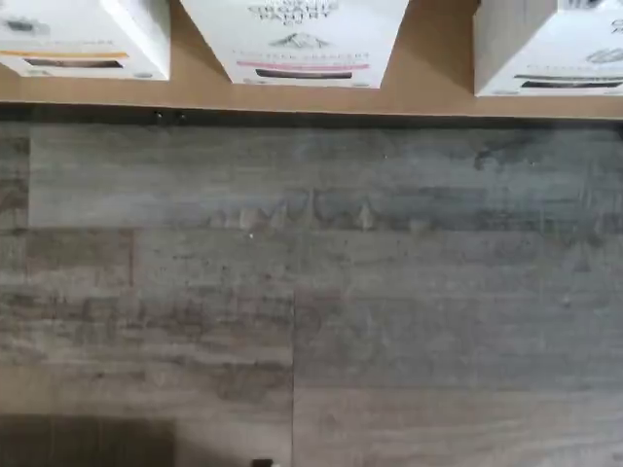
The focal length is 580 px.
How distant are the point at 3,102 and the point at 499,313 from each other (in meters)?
0.482

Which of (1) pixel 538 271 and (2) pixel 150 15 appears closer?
(2) pixel 150 15

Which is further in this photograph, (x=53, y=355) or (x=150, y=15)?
(x=53, y=355)

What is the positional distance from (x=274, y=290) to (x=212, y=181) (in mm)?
117

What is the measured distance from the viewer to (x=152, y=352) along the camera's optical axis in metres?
0.544

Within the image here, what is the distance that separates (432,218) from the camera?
1.779ft

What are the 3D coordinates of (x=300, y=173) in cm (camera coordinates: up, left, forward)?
(6.6, 1.8, 54.5)

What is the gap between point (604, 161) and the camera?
21.32 inches

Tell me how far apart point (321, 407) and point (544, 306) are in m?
0.224

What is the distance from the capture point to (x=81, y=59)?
1.400 ft

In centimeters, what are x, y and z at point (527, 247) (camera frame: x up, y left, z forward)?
(-0.3, -19.0, 54.0)

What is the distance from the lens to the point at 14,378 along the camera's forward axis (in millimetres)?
546

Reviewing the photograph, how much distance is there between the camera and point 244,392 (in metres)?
0.541

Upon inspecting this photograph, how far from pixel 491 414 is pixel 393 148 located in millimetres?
260

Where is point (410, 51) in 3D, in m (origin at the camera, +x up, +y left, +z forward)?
(0.155, -0.073, 0.473)

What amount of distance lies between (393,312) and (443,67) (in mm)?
218

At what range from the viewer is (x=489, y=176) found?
0.543 metres

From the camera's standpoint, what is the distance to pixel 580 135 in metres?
0.542

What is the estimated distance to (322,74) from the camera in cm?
43.3

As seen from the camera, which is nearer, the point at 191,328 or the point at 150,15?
the point at 150,15

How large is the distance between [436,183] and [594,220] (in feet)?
0.482
